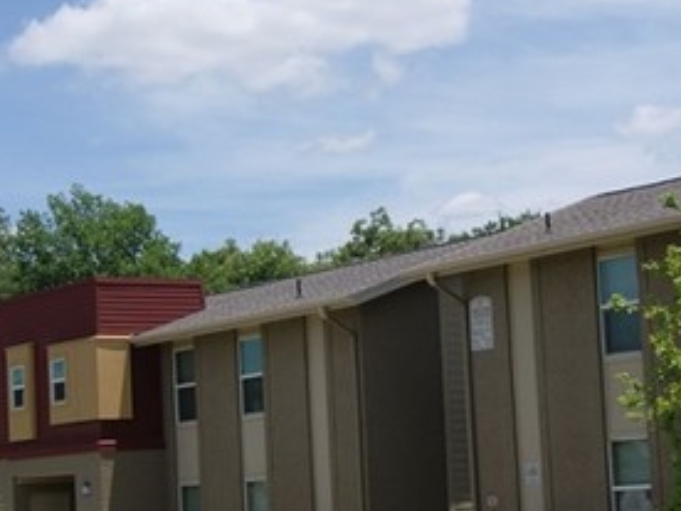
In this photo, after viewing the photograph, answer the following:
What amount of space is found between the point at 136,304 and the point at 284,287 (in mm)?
3623

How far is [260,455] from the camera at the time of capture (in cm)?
3803

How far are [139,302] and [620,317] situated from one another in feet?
48.5

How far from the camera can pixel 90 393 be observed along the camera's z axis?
40.9 metres

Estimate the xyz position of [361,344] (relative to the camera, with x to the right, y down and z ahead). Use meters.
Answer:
(0.39, 1.67, 34.65)

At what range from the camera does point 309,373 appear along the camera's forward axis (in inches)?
1434

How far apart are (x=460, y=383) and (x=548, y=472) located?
4.04 m

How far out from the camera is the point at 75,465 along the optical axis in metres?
41.6

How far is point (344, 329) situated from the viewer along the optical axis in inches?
1380

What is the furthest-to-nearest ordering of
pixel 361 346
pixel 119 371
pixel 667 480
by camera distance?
pixel 119 371 > pixel 361 346 > pixel 667 480

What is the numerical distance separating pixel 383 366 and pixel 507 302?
3.28 meters

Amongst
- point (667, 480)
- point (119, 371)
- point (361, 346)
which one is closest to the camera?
point (667, 480)

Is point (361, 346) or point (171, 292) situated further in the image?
point (171, 292)

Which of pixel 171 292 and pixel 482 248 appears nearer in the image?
pixel 482 248

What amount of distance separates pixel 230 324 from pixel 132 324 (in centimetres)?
482

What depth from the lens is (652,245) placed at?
2979cm

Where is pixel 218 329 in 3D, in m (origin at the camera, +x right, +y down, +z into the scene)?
(-2.54, 1.54, 38.43)

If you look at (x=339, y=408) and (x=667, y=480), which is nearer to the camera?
(x=667, y=480)

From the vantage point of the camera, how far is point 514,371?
32472 mm

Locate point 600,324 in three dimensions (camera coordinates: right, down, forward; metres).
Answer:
(4.37, 1.16, 30.86)

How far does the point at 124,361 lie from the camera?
1622 inches

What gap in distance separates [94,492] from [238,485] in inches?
154

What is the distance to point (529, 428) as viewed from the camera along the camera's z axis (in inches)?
1267
